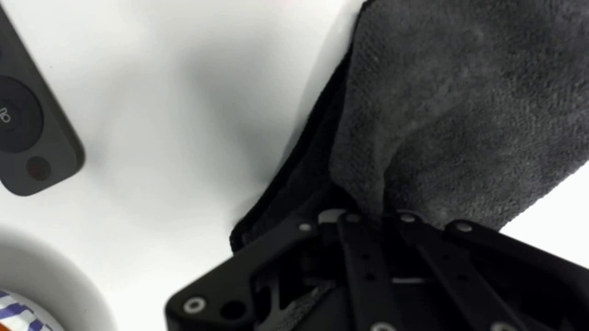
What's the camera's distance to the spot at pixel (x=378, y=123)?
14 centimeters
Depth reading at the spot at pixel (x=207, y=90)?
17 centimeters
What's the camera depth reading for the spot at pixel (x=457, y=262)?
9 centimeters
